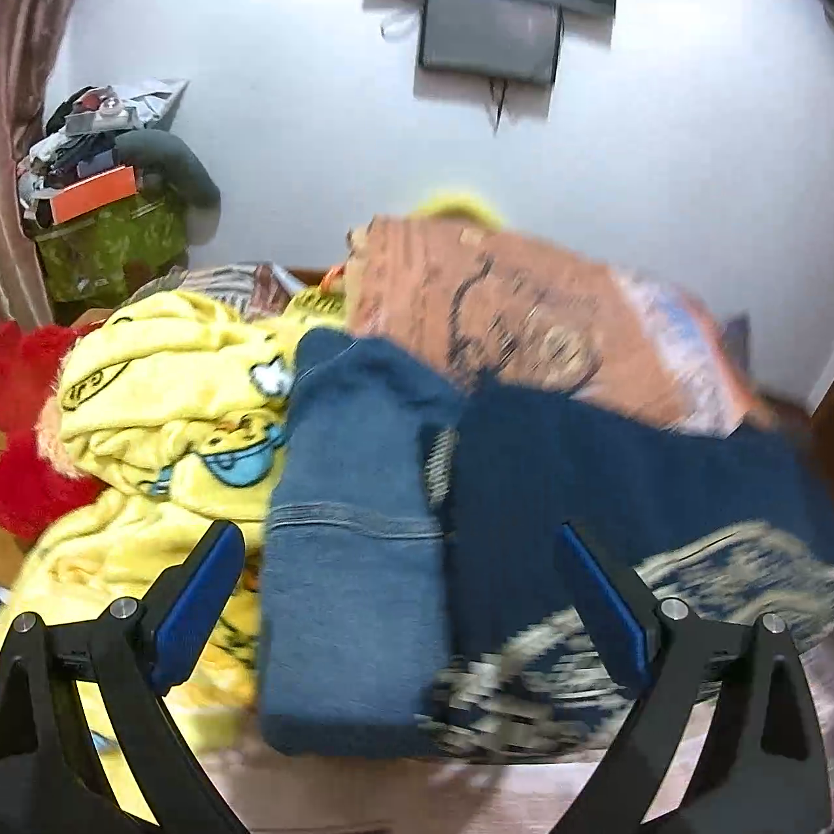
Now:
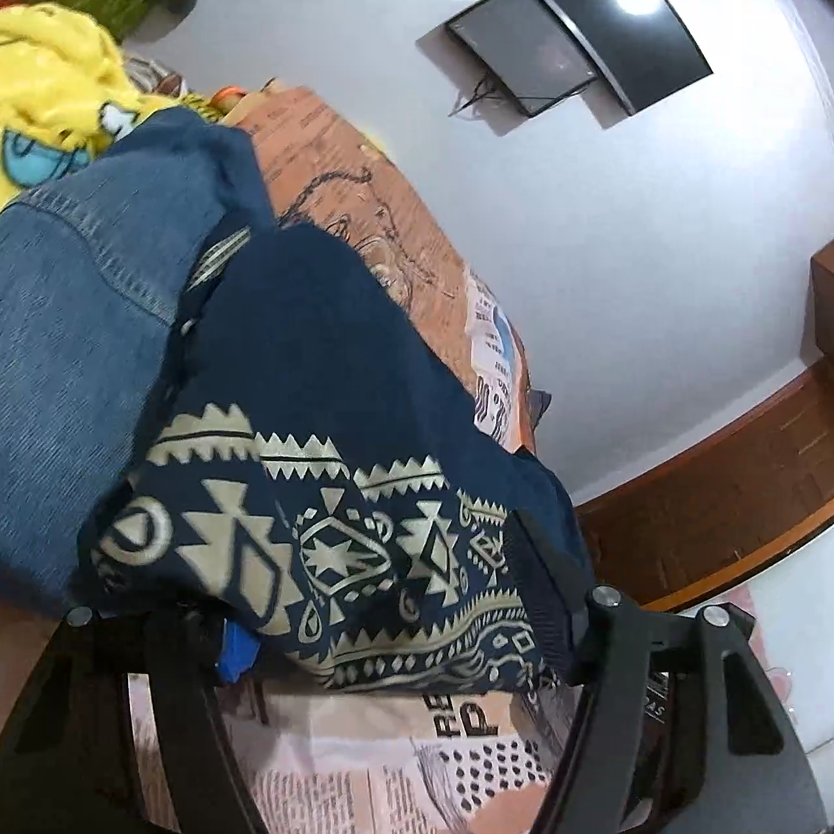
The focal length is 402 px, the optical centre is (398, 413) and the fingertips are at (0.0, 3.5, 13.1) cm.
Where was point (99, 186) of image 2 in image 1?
[323, 471]
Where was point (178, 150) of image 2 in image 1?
[347, 388]
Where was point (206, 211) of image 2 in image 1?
[406, 427]
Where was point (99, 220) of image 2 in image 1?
[344, 504]
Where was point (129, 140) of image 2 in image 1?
[300, 399]
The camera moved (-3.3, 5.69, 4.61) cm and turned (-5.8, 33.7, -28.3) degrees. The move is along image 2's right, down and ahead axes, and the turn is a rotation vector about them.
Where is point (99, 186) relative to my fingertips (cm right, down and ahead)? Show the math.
Same point in image 1: (323, 471)
Lens distortion: too large to triangulate
Estimated depth: about 11.4 cm
Right of the camera: about -12.7 cm
Down from the camera: about -9.6 cm
Offset = (right, down, depth) - fingertips = (-12.7, -9.6, 11.4) - (0.0, 3.5, 13.1) = (-12.7, -13.1, -1.7) cm
Between the fingers? no
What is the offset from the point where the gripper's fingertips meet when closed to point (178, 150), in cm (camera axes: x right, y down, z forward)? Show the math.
Same point in image 1: (347, 388)
Lens distortion: too large to triangulate
Estimated depth: about 16.3 cm
Right of the camera: about -12.2 cm
Down from the camera: about -14.7 cm
Offset = (right, down, depth) - fingertips = (-12.2, -14.7, 16.3) - (0.0, 3.5, 13.1) = (-12.2, -18.2, 3.2) cm
Between the fingers? no
